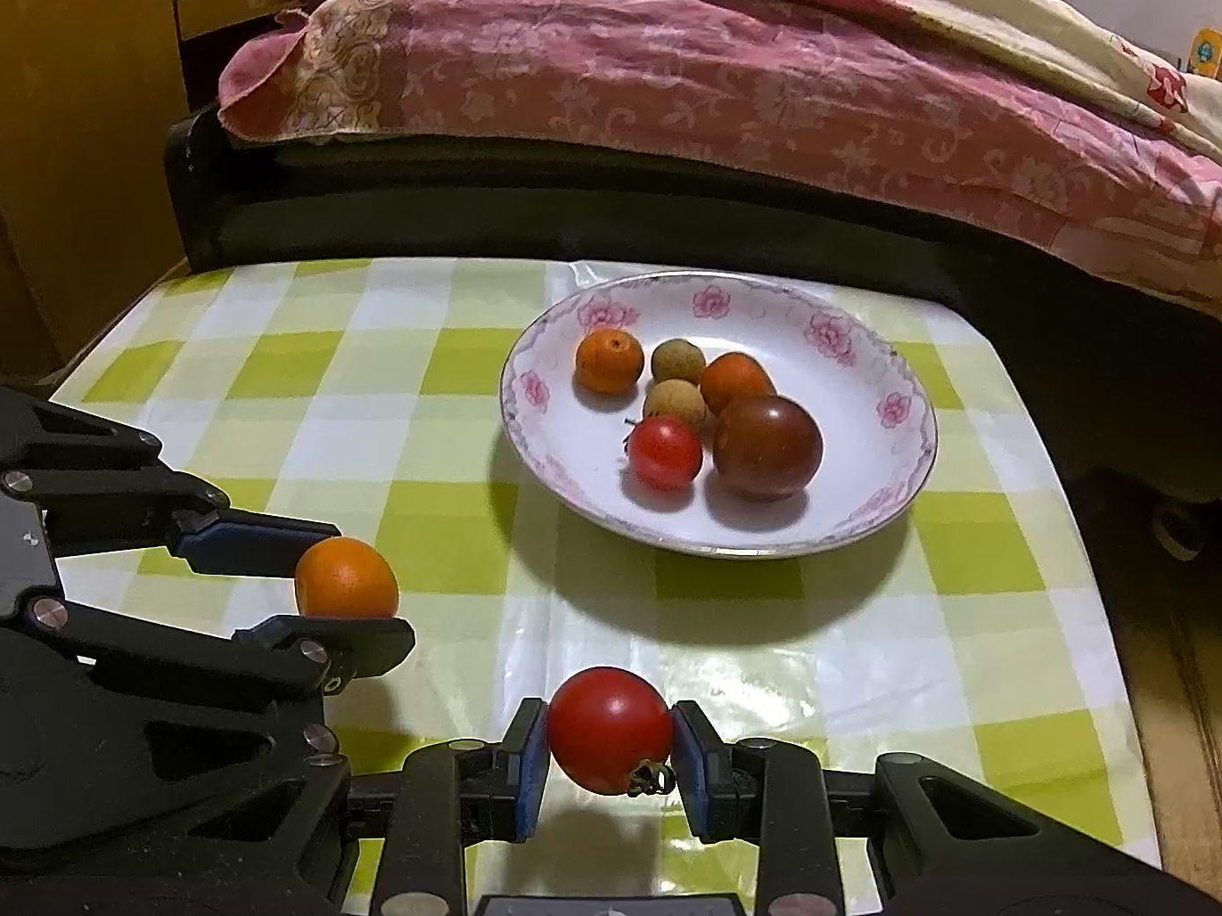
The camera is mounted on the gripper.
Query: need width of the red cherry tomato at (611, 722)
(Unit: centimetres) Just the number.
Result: 2.5
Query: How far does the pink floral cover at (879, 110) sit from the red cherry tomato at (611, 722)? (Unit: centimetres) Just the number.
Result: 35.1
